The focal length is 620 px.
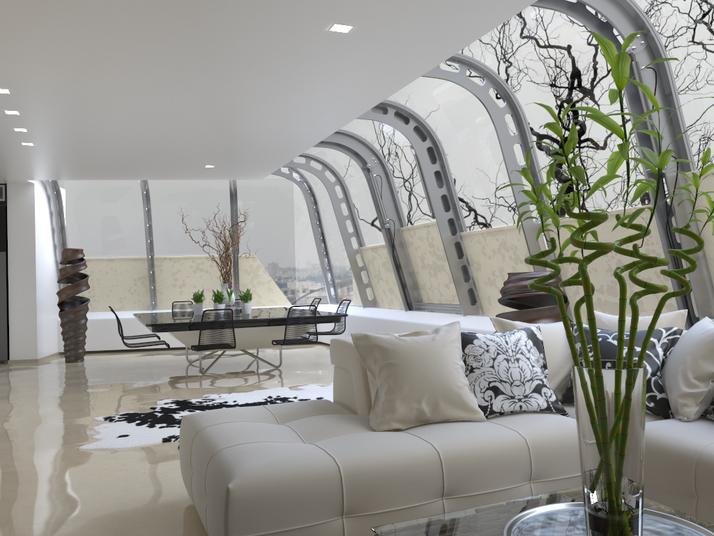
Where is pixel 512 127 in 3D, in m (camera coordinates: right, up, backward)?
(1.55, 1.40, -6.16)

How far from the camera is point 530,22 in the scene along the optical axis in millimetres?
4955

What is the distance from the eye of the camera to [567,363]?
3523 millimetres

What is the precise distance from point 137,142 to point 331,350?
4.72m

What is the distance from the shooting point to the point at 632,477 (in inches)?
66.9

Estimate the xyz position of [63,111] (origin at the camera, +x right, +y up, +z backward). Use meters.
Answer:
(-2.83, 1.51, -5.97)

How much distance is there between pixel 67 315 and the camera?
9779mm

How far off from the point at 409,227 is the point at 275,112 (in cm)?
296

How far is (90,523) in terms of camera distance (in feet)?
10.3

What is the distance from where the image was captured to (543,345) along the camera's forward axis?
348cm

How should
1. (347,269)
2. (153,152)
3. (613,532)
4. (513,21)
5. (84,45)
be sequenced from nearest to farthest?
(613,532)
(84,45)
(513,21)
(153,152)
(347,269)

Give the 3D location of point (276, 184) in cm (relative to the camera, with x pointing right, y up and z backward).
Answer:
(-149, 154, -1141)

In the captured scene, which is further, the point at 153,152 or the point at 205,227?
the point at 205,227

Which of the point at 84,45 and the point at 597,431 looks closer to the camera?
the point at 597,431

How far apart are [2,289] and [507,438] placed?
9564mm

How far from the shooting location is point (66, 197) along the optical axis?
10987 mm

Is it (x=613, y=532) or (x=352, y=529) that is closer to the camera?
(x=613, y=532)

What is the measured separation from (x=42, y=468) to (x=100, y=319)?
743 cm

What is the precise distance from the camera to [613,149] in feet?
16.9

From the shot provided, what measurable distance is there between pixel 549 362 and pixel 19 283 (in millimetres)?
9222

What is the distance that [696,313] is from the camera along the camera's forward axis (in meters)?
4.83

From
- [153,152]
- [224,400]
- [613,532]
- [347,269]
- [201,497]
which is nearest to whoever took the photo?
[613,532]

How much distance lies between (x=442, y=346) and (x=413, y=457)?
726 mm
